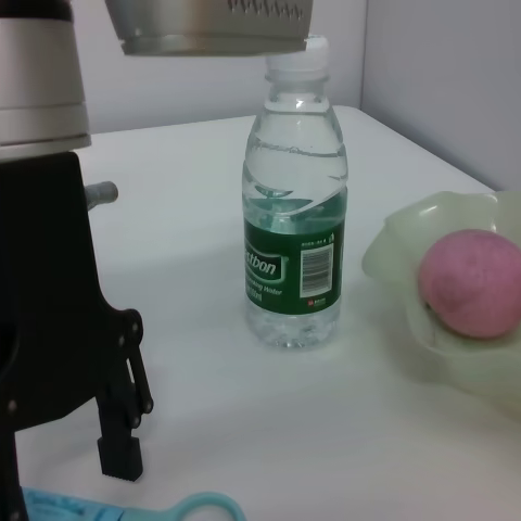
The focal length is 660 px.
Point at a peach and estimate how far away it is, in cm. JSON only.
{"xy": [475, 280], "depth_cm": 37.8}
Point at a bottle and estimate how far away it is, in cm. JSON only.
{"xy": [294, 255], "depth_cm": 36.1}
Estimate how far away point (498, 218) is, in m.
0.462
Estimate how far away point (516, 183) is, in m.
0.581
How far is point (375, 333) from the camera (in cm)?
41.2
